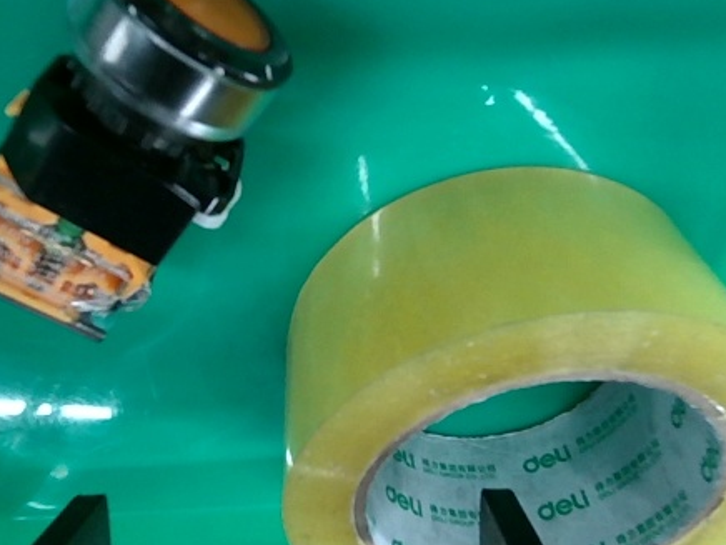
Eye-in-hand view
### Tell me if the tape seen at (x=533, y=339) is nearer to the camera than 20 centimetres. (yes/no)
Yes.

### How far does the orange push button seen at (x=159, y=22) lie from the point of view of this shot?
8.7 centimetres.

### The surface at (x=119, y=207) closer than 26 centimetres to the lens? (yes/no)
Yes.

